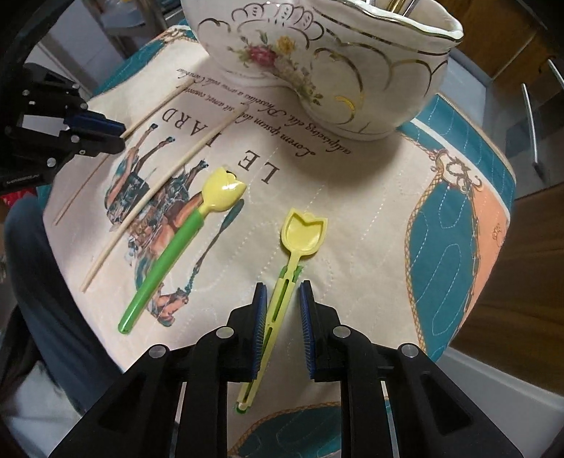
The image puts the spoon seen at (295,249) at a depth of 12.7 centimeters.
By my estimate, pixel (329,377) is 6.6 centimeters from the camera.
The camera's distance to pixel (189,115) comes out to 14.5 centimeters.
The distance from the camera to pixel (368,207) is 13.2 centimeters.
